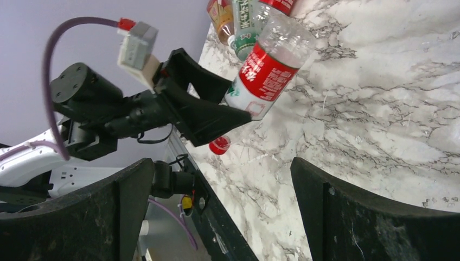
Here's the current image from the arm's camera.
<question>Is the gripper to the left or right of the bottle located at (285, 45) in the image?</question>
<answer>Left</answer>
<question>Do the gripper's fingertips sit within 6 in of the red cap located at (222, 144), measured in a straight line? Yes or no?</question>
<answer>No</answer>
<question>Along the camera's depth axis, is the red cap located at (222, 144) closer or farther than the bottle?</question>
<answer>Farther</answer>
<question>From what you can see on screen, is the bottle up or down from the red cap located at (222, 144)?</question>
<answer>Up</answer>
